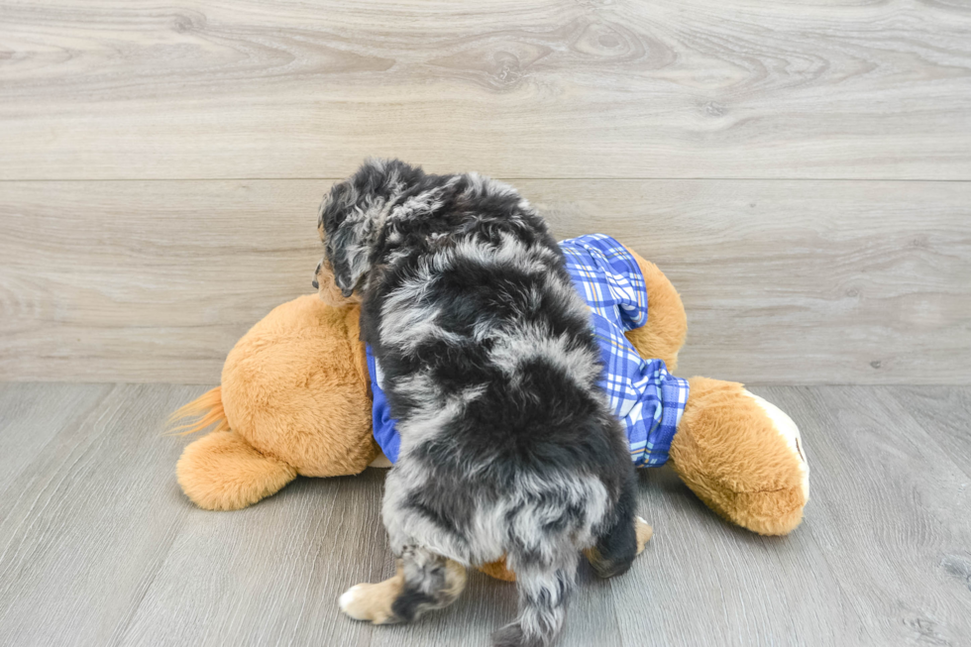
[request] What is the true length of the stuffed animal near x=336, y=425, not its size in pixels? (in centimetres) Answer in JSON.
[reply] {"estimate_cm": 45}
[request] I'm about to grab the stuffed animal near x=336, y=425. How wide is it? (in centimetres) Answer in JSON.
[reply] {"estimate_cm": 26}
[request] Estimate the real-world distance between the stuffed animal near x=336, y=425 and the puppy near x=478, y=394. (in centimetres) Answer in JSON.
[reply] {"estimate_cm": 17}
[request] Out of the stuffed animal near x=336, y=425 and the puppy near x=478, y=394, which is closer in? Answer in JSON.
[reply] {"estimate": "puppy"}
